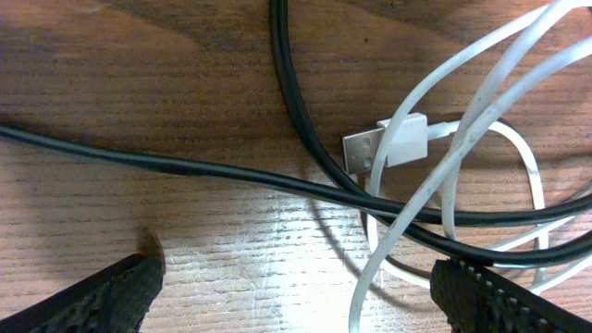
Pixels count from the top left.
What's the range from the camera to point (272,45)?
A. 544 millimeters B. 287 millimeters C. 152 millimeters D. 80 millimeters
D
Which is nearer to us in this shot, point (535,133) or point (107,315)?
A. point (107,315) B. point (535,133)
A
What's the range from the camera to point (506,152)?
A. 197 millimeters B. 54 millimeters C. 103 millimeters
C
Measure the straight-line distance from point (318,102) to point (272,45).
20 millimeters
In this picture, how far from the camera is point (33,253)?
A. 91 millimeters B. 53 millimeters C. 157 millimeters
A
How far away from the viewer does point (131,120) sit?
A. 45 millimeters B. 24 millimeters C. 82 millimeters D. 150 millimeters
C
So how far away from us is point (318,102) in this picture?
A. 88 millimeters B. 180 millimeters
A
